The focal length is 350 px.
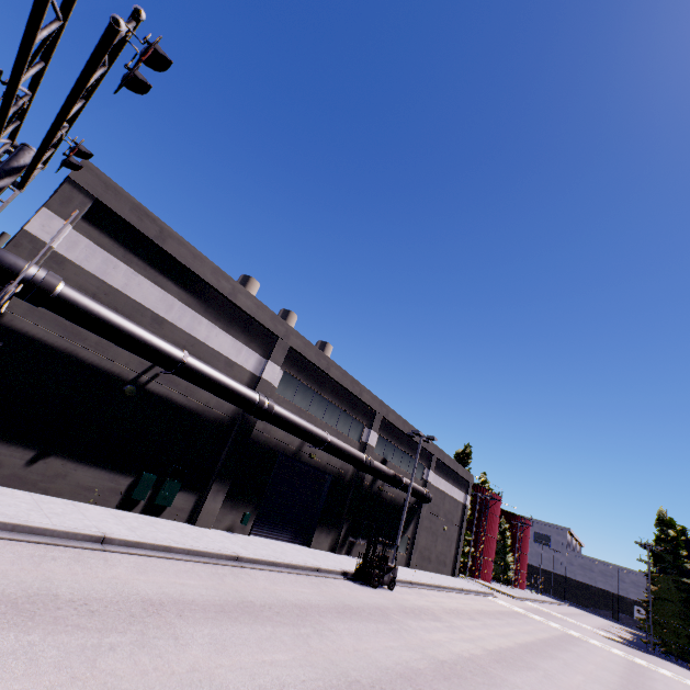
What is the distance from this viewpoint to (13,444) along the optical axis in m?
11.5

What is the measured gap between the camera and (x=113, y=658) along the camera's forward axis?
5387 millimetres

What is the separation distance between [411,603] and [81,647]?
53.7 ft

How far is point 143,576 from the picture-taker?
8.91m

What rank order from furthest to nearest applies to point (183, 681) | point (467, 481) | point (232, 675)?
1. point (467, 481)
2. point (232, 675)
3. point (183, 681)

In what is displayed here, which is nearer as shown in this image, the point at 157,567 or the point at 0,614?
the point at 0,614

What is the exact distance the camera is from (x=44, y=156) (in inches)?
327

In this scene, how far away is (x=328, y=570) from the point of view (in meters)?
17.1

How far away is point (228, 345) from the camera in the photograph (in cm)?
1758

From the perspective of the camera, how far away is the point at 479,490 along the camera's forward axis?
5346 centimetres

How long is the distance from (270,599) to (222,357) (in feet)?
34.3

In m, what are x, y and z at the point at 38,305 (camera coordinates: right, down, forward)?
(-9.69, -1.24, 11.09)

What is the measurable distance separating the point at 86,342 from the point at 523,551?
264ft

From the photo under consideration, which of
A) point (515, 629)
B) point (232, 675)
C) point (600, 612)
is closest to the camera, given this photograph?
point (232, 675)

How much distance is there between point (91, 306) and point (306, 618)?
12020 mm

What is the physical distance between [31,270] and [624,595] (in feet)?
371

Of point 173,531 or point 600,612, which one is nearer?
point 173,531

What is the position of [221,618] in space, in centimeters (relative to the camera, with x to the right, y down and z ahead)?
(-287, 632, 814)

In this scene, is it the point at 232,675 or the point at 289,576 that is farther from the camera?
the point at 289,576

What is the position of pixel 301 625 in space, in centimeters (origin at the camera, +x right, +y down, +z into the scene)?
(-118, 753, 942)

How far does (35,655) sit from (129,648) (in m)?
1.36

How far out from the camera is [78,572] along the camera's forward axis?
786cm

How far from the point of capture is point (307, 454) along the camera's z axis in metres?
21.6
